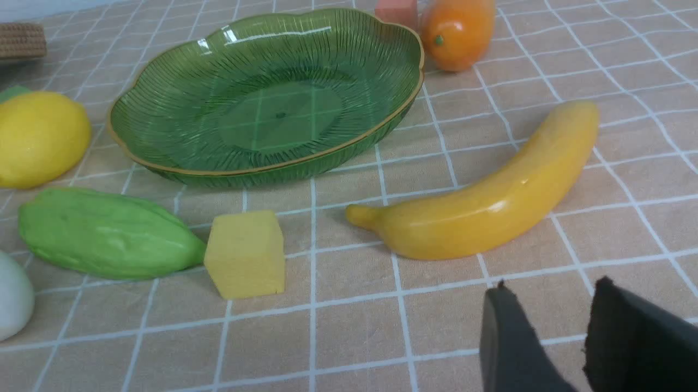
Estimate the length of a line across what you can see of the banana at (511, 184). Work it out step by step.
Physical span ≈ 14.1 cm
Endpoints: (385, 244), (594, 145)
Span in pixels = √((594 − 385)² + (244 − 145)²) = 231 px
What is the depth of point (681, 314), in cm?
23.6
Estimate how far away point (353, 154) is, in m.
0.335
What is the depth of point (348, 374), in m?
0.240
